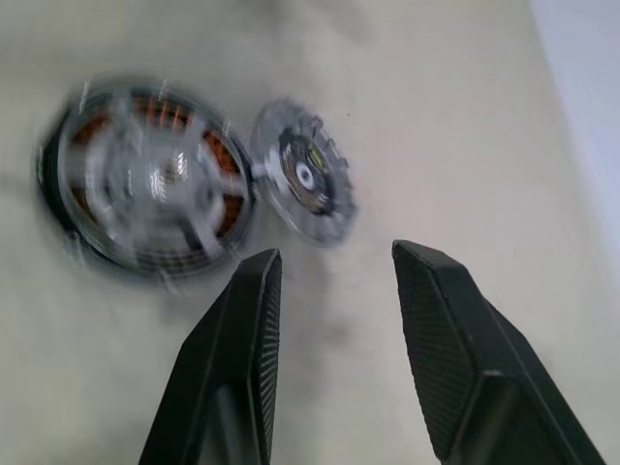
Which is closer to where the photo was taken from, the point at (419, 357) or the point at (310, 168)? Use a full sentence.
Of the point at (419, 357) and the point at (310, 168), the shallower in depth is the point at (419, 357).
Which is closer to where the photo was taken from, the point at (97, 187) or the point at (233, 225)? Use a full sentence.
Of the point at (97, 187) and the point at (233, 225), the shallower in depth is the point at (97, 187).
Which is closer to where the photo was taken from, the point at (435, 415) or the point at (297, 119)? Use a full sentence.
Of the point at (435, 415) and the point at (297, 119), the shallower in depth is the point at (435, 415).
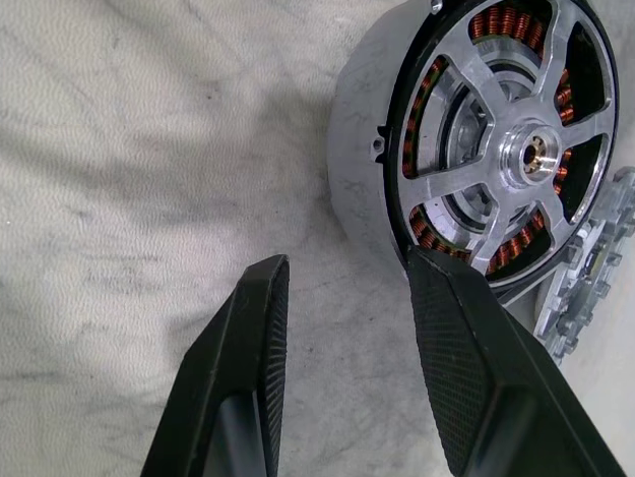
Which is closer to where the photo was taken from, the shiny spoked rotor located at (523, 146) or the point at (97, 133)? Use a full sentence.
Of the shiny spoked rotor located at (523, 146) and the point at (97, 133), the shallower in depth is the point at (97, 133).
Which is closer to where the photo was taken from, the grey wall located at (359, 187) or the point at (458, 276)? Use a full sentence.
Of the grey wall located at (359, 187) and the point at (458, 276), the shallower in depth is the point at (458, 276).
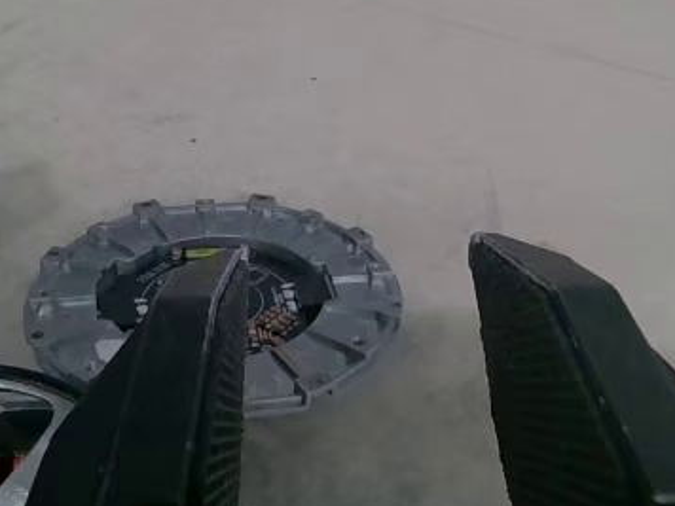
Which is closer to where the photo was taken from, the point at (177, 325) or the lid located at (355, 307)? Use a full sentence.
Of the point at (177, 325) and the lid located at (355, 307), the shallower in depth is the point at (177, 325).
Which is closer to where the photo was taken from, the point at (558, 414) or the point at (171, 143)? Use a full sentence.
Of the point at (558, 414) and the point at (171, 143), the shallower in depth is the point at (558, 414).
